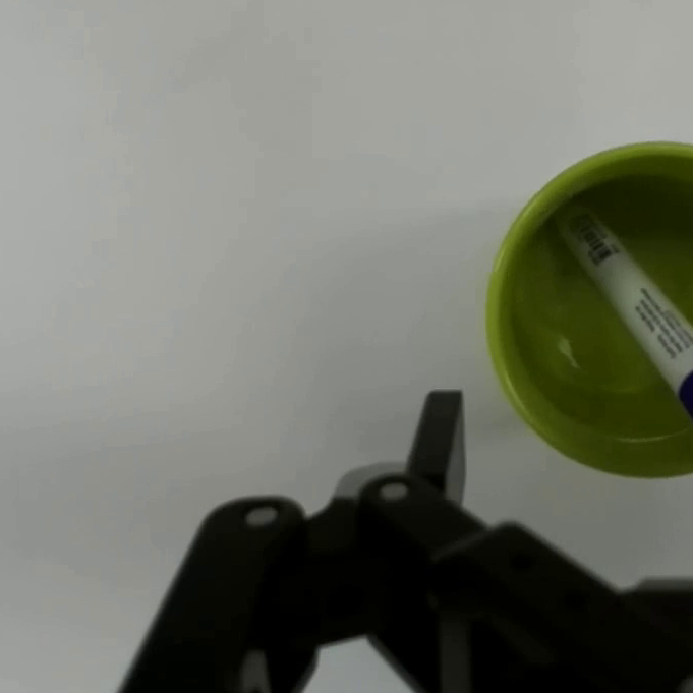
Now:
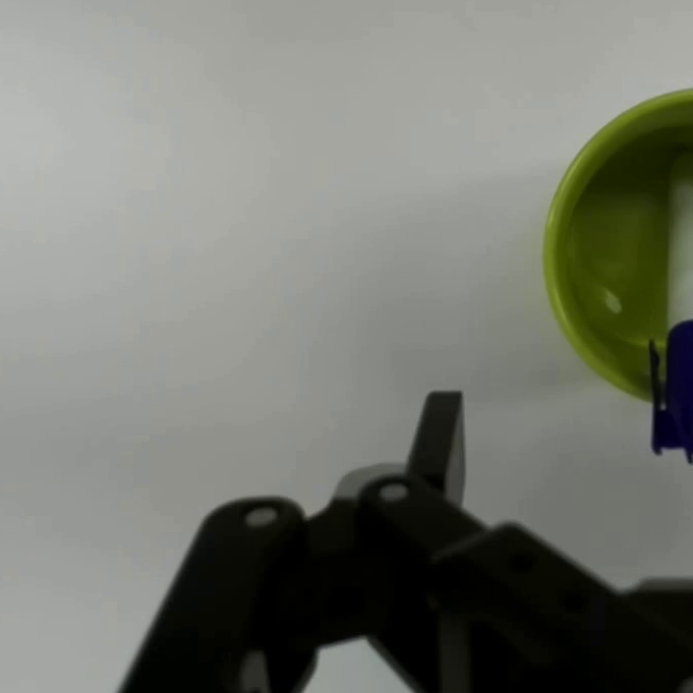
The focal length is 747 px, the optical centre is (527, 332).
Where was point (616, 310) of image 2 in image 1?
[565, 358]
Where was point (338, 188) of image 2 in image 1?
[271, 232]
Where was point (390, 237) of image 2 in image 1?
[327, 283]
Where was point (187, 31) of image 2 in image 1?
[107, 64]
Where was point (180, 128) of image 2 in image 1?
[99, 168]
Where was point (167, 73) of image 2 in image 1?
[84, 109]
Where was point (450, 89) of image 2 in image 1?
[390, 128]
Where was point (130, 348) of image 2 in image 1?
[45, 403]
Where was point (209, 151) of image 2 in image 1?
[131, 192]
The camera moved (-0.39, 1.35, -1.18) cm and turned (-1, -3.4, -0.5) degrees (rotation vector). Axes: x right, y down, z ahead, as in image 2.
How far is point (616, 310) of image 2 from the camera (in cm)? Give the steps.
Match in image 1: (565, 358)
Lens distortion: small
Corrected for the turn = (565, 358) rotated by (1, 3.4, 0.5) degrees = (609, 346)
Disparity in y = 346 − 310 = 36 px
Pixels from centre = 346 − 332 = 14 px
Depth = (focal length × move down − pixels from centre × move ahead) ÷ disparity = (747 × 1.35 − 14 × (-1.18)) ÷ 36 = (1008.45 − (-16.52)) ÷ 36 = 1024.97 ÷ 36 = 28.5 cm
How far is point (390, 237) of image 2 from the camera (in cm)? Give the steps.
Match in image 1: (327, 283)
Lens distortion: small
Corrected for the turn = (327, 283) rotated by (1, 3.4, 0.5) degrees = (374, 269)
Disparity in y = 269 − 237 = 32 px
Pixels from centre = 269 − 332 = -63 px
Depth = (focal length × move down − pixels from centre × move ahead) ÷ disparity = (747 × 1.35 − (-63) × (-1.18)) ÷ 32 = (1008.45 − 74.34) ÷ 32 = 934.11 ÷ 32 = 29.2 cm
